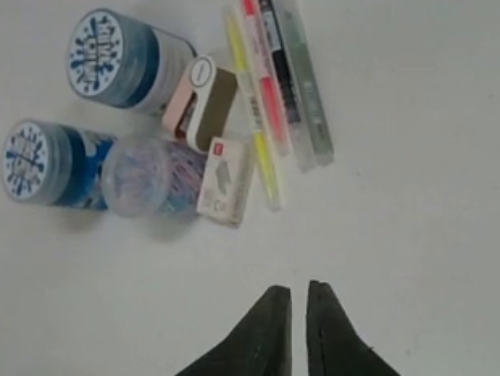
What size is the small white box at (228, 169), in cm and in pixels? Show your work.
Actual size ≈ 5.6 cm
Opposite edges: (217, 221), (235, 141)
Size in the image = √((235 - 217)² + (221 - 141)²) = 82 px
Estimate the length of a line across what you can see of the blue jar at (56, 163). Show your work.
Actual size ≈ 6.0 cm
Opposite edges: (51, 205), (62, 125)
Size in the image = √((62 - 51)² + (205 - 125)²) = 81 px
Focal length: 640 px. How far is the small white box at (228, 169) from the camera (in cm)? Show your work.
Depth = focal length · actual size / size in the image = 640 · 5.6 / 82 = 43.7 cm
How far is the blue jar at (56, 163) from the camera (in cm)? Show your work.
Depth = focal length · actual size / size in the image = 640 · 6.0 / 81 = 47.4 cm
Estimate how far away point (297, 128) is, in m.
0.42
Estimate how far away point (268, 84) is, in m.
0.43
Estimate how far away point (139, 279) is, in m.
0.49
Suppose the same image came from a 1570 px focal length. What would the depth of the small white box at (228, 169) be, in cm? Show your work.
Depth = focal length · actual size / size in the image = 1570 · 5.6 / 82 = 107.2 cm
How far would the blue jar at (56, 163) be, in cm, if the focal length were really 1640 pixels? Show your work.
Depth = focal length · actual size / size in the image = 1640 · 6.0 / 81 = 121.5 cm
